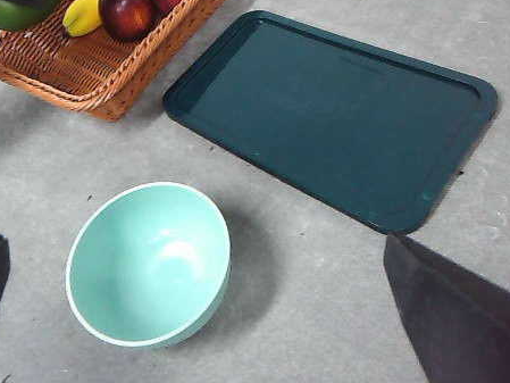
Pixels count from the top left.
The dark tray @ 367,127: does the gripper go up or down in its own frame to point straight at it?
down

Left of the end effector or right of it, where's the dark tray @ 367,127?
right

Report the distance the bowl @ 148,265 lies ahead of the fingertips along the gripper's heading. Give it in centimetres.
23.3 centimetres

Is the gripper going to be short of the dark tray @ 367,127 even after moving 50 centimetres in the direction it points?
no

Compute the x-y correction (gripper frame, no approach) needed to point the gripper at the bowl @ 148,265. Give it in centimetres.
left 3.9 centimetres; down 17.6 centimetres

